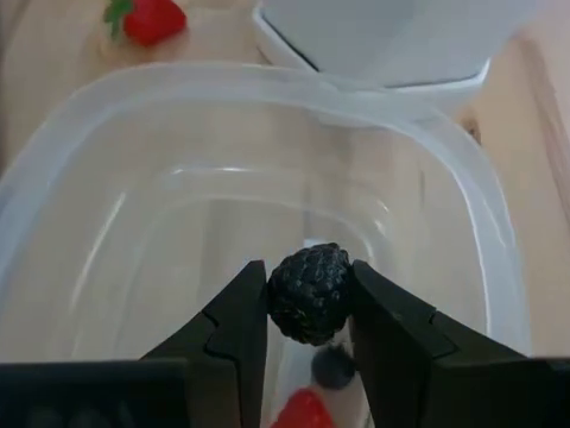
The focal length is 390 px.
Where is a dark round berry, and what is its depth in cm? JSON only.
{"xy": [334, 367], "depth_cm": 14.0}
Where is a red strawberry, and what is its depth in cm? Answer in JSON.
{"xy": [304, 411], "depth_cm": 12.5}
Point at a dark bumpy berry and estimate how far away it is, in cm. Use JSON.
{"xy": [306, 285], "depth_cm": 9.8}
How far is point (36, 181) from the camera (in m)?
0.138
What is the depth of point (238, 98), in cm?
16.2
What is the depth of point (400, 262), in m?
0.167
